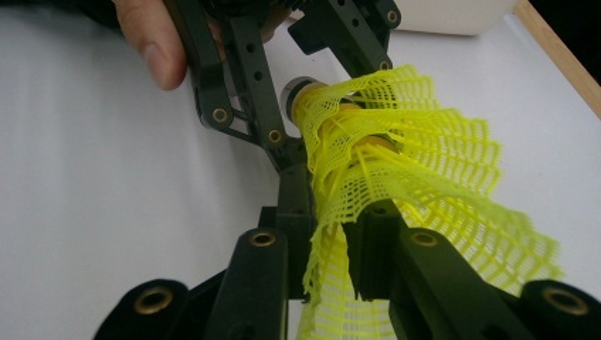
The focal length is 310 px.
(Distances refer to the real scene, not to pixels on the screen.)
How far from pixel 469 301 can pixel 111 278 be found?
152 millimetres

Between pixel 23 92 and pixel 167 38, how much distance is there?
0.128 meters

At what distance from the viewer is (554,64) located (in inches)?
14.55

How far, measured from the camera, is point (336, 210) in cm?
8.0

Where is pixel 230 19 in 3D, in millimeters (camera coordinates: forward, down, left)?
(108, -53, 25)

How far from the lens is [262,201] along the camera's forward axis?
181 millimetres

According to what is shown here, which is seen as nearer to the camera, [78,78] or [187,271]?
[187,271]

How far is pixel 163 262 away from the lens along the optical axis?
153 mm

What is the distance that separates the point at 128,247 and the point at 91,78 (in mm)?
110

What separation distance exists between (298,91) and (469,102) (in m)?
0.199

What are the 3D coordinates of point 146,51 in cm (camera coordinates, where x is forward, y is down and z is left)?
(11.0, -4.2, 5.5)

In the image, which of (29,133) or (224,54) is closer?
(224,54)

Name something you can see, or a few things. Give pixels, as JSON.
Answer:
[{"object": "crumpled skirt", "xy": [425, 176]}]

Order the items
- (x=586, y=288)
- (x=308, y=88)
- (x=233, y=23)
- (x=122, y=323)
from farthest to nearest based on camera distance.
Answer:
(x=586, y=288)
(x=308, y=88)
(x=233, y=23)
(x=122, y=323)

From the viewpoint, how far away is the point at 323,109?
112mm

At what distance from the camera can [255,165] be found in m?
0.191

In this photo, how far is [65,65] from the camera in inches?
7.40

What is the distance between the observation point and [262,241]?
7.0cm
